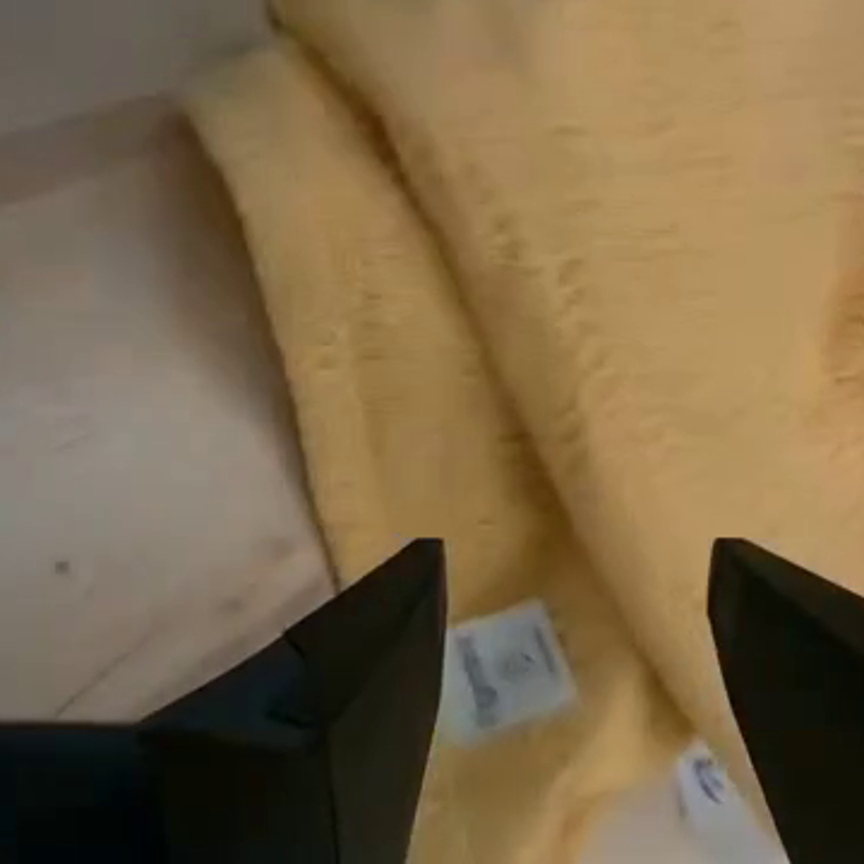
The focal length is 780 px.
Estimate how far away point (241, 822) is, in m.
0.04
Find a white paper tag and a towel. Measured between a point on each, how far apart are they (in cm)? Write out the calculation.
White paper tag: pixel (507, 685), depth ≈ 18.3 cm
Towel: pixel (538, 277), depth ≈ 17.4 cm
Gap across the image ≈ 9.4 cm
Depth gap = 18.3 − 17.4 = 0.9 cm
Distance = √(gap across the image² + depth gap²) = √(9.4² + 0.9²) = 9.4 cm
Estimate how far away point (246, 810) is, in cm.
4.5
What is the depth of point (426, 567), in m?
0.09
